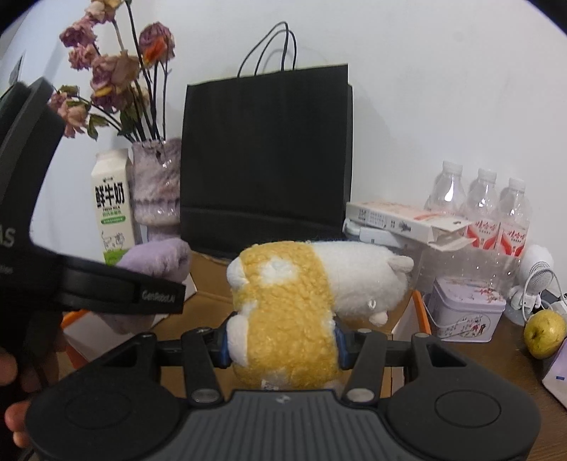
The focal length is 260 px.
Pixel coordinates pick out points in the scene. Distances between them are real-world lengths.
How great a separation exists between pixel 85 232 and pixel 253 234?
0.723 metres

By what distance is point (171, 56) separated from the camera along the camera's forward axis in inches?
10.65

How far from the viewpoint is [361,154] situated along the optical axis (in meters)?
0.384

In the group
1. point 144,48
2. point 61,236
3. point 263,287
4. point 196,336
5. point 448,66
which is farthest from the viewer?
point 61,236

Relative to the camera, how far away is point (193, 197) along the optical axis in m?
0.379

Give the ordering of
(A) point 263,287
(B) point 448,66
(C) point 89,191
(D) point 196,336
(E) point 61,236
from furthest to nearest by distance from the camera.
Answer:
(E) point 61,236 → (C) point 89,191 → (B) point 448,66 → (A) point 263,287 → (D) point 196,336

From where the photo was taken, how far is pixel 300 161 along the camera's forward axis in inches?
12.11

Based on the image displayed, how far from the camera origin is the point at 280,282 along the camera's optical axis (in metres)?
0.123

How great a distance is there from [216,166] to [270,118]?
10.3 cm

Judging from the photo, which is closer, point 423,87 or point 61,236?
point 423,87

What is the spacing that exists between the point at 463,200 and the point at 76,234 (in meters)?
1.108

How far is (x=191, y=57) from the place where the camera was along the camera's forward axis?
1.316 ft

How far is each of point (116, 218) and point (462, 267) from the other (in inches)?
23.00

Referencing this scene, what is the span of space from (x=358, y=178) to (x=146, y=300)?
14.60 inches

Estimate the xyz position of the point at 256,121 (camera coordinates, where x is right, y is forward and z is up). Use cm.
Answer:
(-3.6, 31.2, 17.5)

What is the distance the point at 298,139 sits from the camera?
29.9cm

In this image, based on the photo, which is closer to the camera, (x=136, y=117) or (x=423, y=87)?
(x=423, y=87)

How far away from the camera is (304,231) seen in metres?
0.335

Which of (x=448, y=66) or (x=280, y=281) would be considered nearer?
(x=280, y=281)

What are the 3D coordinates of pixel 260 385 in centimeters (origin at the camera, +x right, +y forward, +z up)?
(-0.9, 9.3, -5.1)

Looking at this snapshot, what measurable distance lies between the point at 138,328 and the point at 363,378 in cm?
15.1

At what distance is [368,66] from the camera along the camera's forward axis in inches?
12.78

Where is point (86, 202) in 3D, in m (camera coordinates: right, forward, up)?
(-0.632, 0.657, 0.169)
